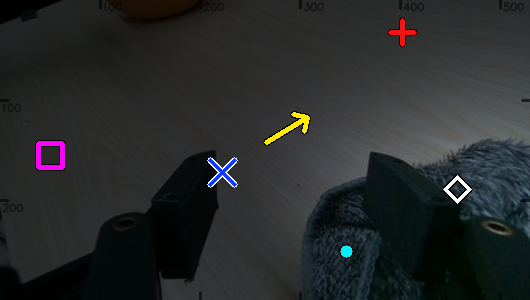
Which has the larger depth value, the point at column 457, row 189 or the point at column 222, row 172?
The point at column 222, row 172
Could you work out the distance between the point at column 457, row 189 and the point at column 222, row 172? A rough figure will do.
0.12 meters
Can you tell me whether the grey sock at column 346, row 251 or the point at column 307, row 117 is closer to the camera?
The grey sock at column 346, row 251
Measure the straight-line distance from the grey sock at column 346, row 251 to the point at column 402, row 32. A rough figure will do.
0.22 meters
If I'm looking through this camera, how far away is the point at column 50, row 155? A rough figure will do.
0.21 meters
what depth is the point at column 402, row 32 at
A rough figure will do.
0.24 meters
